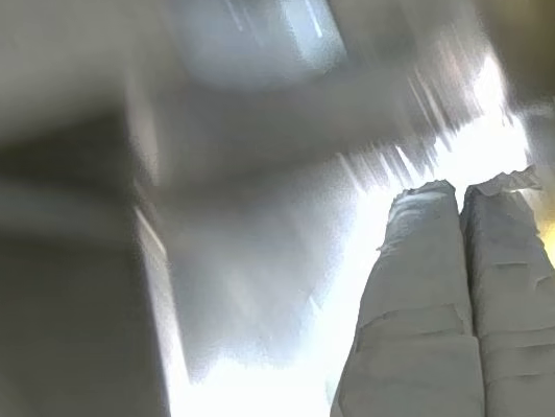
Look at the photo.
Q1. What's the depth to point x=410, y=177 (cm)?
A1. 43.4 centimetres

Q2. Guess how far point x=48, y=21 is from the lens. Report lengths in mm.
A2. 289 millimetres

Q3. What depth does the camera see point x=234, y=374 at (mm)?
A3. 484 millimetres

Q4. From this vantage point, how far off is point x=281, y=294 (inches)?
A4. 18.5 inches

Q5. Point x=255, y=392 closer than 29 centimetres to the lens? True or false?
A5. false

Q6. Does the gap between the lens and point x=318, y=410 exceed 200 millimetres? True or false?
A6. true

